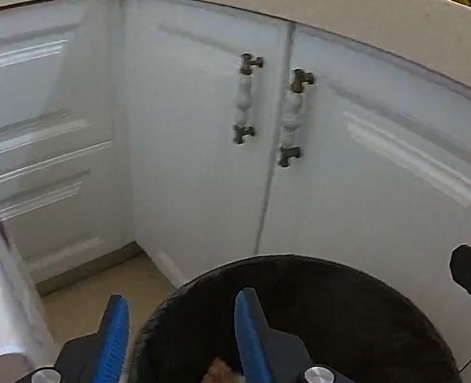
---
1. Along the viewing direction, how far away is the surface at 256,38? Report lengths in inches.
17.4 inches
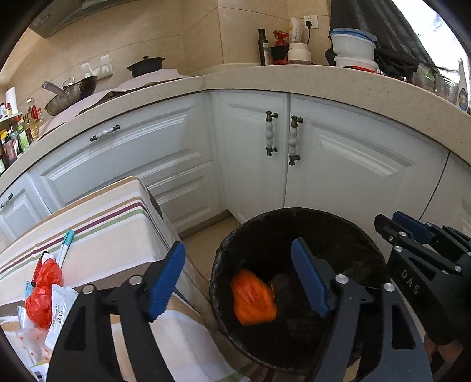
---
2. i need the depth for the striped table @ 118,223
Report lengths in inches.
8.8 inches
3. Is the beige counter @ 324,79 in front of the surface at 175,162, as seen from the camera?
yes
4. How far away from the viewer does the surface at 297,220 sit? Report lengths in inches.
12.6 inches
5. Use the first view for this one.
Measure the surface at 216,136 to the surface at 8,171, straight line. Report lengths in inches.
16.5 inches
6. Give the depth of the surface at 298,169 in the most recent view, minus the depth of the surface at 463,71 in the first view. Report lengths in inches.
6.8 inches
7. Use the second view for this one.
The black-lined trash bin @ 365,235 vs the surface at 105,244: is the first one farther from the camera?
yes
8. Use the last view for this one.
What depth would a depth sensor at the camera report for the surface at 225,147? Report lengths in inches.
27.6 inches
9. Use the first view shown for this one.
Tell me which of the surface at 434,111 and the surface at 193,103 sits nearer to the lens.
the surface at 434,111
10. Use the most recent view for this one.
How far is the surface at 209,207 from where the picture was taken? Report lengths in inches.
36.3 inches
